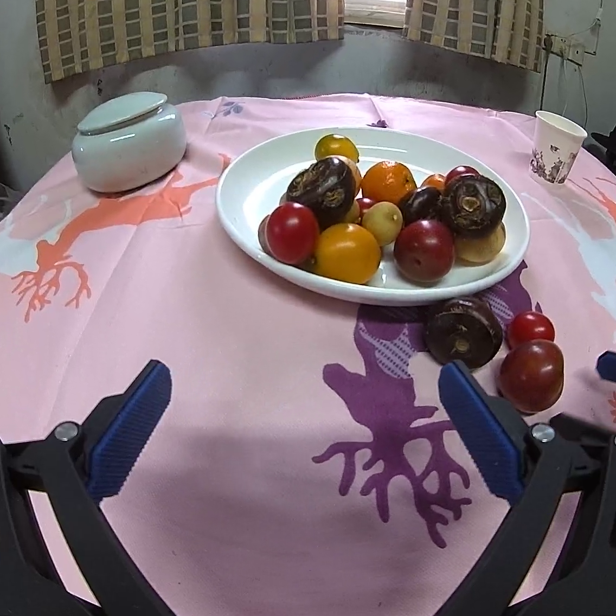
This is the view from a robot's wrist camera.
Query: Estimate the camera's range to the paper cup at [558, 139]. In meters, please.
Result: 0.280 meters
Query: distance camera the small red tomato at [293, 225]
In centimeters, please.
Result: 17.0 centimeters
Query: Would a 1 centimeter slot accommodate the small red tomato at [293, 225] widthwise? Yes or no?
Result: no
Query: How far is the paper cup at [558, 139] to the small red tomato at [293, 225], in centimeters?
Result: 34.2 centimeters
